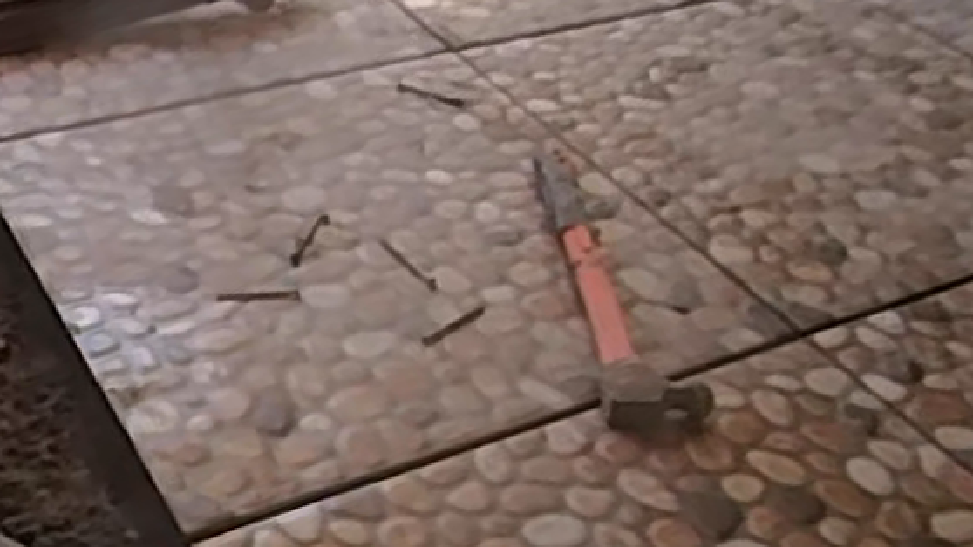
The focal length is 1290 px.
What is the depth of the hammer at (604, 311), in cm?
80.0
